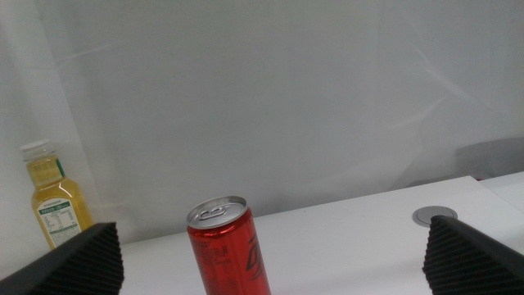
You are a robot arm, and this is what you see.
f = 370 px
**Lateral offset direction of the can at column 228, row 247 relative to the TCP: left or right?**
left

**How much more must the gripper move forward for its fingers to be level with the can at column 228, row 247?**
14.9 cm

